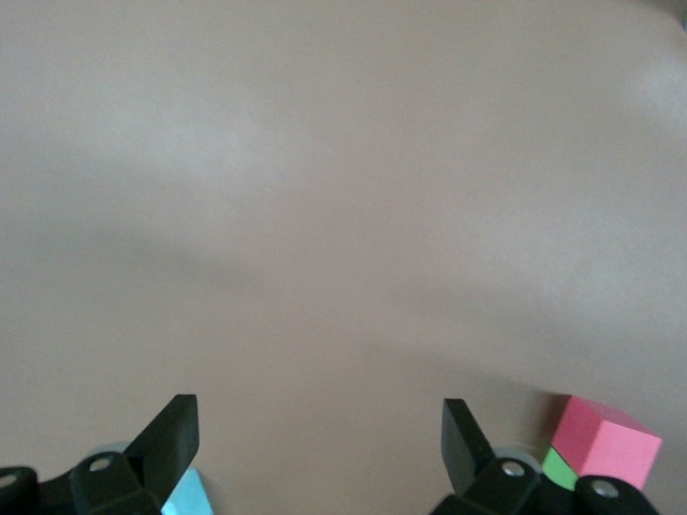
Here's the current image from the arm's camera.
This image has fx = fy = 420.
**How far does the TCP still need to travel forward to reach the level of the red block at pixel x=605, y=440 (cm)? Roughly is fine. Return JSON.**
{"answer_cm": 20}

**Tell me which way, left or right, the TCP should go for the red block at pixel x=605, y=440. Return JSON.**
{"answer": "right"}

